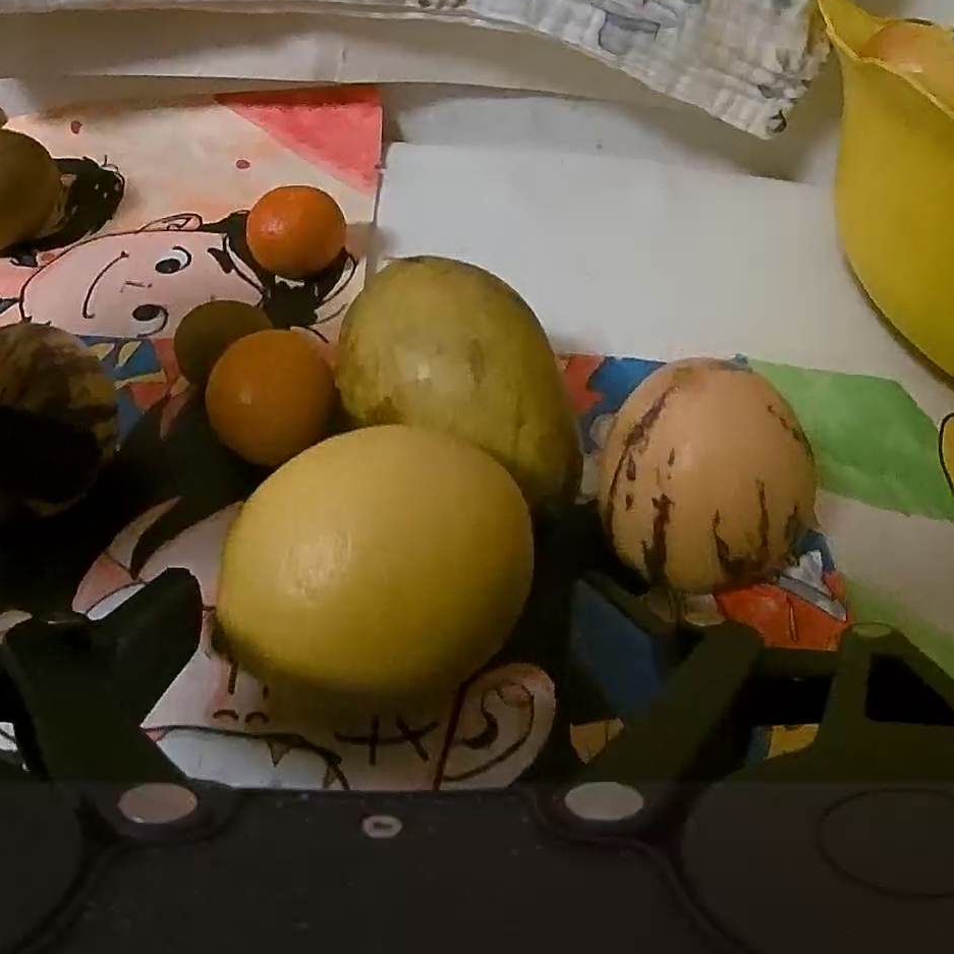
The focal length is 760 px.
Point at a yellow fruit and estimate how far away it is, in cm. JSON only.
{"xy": [376, 569], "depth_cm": 12.8}
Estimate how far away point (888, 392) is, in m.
0.224
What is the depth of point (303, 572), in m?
0.131
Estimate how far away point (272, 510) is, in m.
0.138
